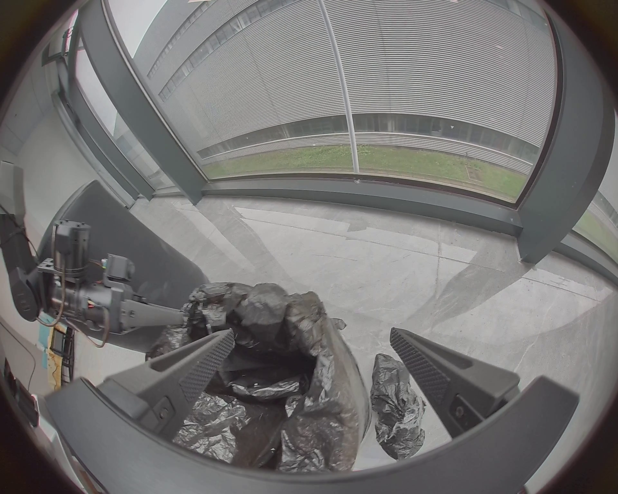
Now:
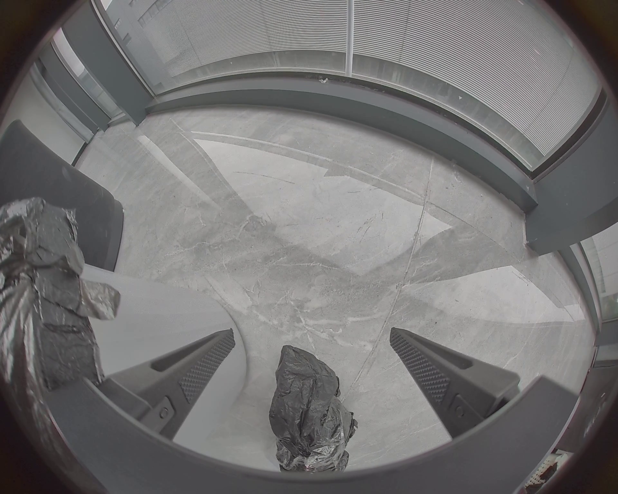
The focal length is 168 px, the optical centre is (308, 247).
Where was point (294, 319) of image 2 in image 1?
[374, 344]
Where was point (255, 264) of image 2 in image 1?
[343, 314]
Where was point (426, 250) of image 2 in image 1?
[444, 288]
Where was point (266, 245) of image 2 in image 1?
[348, 301]
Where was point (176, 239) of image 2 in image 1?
hidden
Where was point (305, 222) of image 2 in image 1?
[370, 284]
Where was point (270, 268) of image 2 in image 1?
[354, 315]
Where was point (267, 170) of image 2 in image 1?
[337, 253]
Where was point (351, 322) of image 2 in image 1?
hidden
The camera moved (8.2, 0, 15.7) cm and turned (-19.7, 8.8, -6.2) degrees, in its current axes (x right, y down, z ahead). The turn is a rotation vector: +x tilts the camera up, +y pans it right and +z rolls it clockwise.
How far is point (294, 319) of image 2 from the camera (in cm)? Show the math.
In image 1: (374, 344)
Lens distortion: too large to triangulate
Estimated depth ≈ 19.6 cm
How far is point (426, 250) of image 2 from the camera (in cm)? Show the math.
In image 1: (444, 288)
Lens distortion: too large to triangulate
Estimated depth ≈ 20.1 cm
